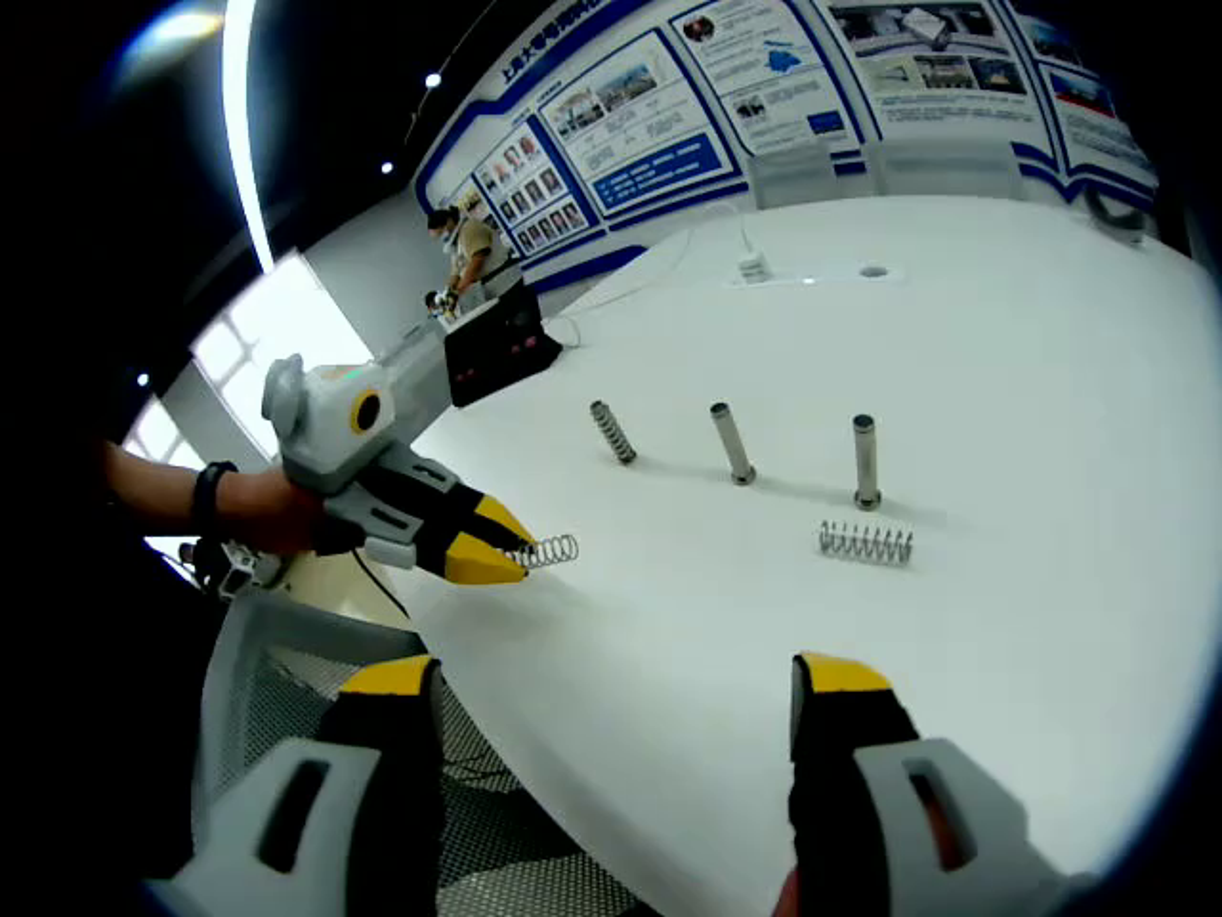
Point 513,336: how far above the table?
It's 62 mm up.
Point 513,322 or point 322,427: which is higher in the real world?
It's point 322,427.
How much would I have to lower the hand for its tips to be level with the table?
I'd estimate 70 mm.
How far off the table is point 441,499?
It's 89 mm up.
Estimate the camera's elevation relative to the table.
The camera is at 187 mm.
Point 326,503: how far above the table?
Its height is 141 mm.
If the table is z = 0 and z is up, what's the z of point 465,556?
Its height is 71 mm.
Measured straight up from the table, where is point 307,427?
It's 181 mm up.
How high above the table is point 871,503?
It's 0 mm up.
